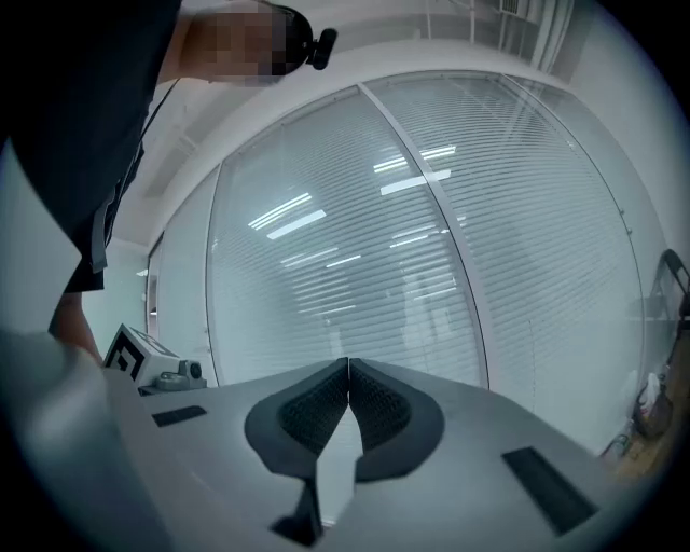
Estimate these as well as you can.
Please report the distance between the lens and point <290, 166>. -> 63 cm.
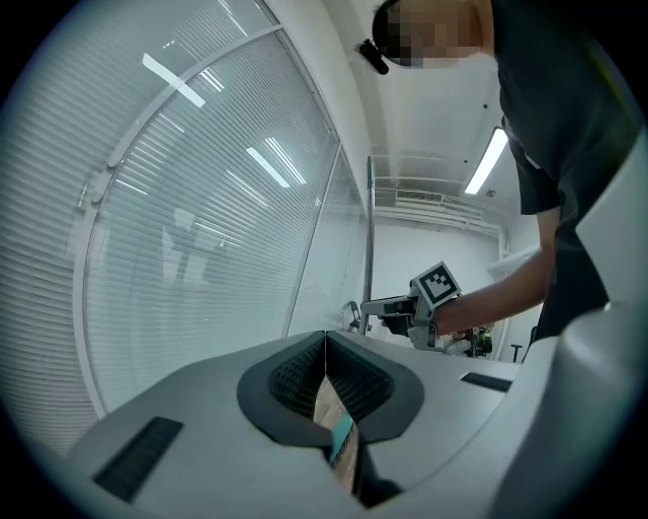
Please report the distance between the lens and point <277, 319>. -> 96 cm.
